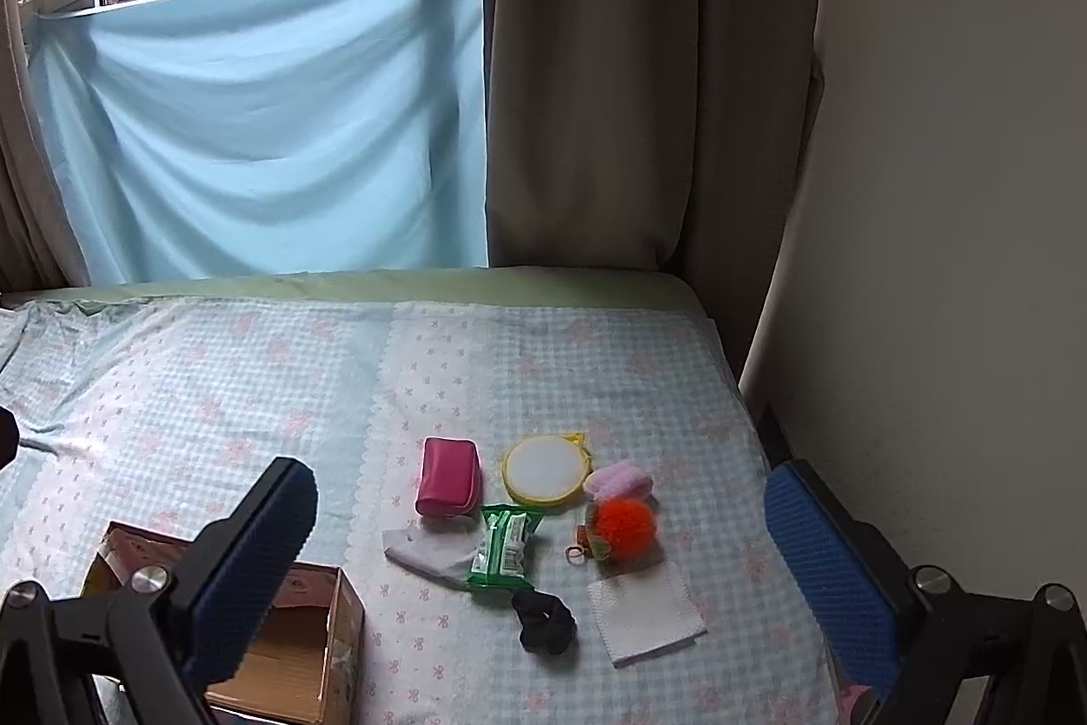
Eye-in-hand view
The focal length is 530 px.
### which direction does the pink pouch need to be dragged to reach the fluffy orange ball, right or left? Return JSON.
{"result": "right"}

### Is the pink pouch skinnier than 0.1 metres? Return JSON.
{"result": true}

